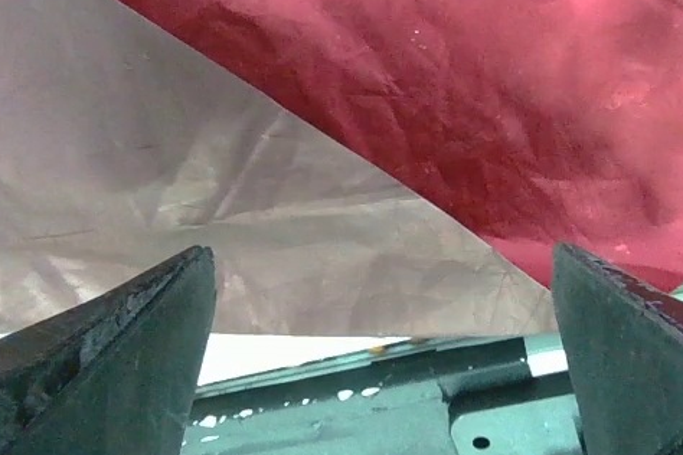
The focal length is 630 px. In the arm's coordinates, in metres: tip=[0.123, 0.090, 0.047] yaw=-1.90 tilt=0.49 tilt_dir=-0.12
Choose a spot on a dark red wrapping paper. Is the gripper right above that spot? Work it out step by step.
Dark red wrapping paper: at (603, 25)
Spot straight below the gripper: (400, 185)
Error right in the image ≈ 0.054 m
Error up in the image ≈ 0.049 m
Image right, in the arm's axes = (cos(yaw), sin(yaw)) = (cos(-1.90), sin(-1.90)) = (-0.323, -0.946)
Image up, in the arm's axes = (-sin(yaw), cos(yaw)) = (0.946, -0.323)
Move = error right * image right + error up * image up = 0.054 * (-0.323, -0.946) + 0.049 * (0.946, -0.323) = (0.029, -0.067) m
New position = tip + move = (0.123, 0.090) + (0.029, -0.067) = (0.152, 0.023) m
Distance to move = sqrt(0.029^2 + (-0.067)^2) = 0.073 m
Lined up (within 0.02 m)? 0.073 >= 0.02, so no
